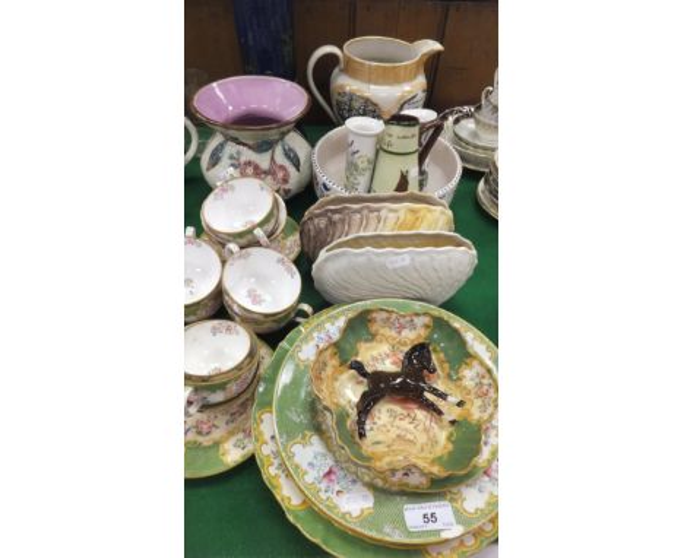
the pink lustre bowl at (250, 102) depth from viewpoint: 1.151 m
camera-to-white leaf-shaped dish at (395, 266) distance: 0.862 m
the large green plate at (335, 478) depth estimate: 0.742 m
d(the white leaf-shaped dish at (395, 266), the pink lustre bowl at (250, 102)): 0.463 m
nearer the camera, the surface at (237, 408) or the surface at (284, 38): the surface at (237, 408)
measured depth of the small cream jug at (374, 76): 1.099 m
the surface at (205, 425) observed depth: 0.839 m
